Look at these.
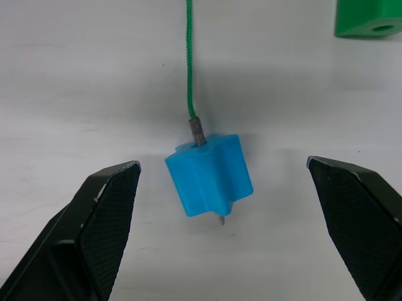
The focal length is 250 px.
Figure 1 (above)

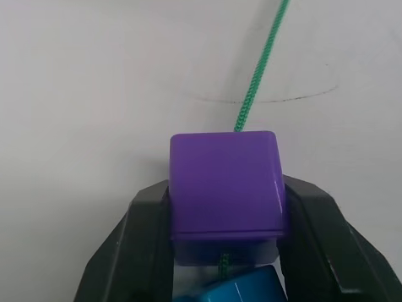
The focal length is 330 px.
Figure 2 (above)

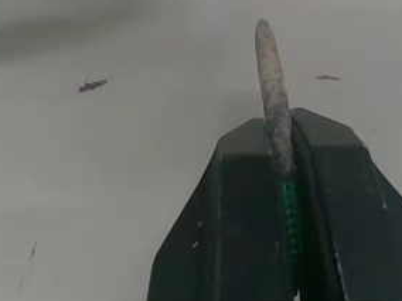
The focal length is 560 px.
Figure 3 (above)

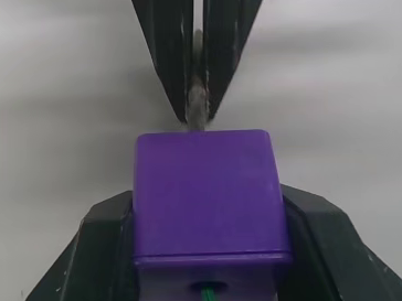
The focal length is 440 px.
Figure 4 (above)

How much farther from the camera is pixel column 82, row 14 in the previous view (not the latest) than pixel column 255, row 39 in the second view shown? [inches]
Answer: 1.1
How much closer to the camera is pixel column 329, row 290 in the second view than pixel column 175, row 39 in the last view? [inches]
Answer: 1.6
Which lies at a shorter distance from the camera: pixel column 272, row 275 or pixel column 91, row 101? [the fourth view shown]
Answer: pixel column 272, row 275
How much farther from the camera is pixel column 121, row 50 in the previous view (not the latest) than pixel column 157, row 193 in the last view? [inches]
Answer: 2.7
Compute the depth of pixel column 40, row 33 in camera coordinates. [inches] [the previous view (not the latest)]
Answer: 6.2
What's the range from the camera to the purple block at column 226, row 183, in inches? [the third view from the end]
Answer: 3.2
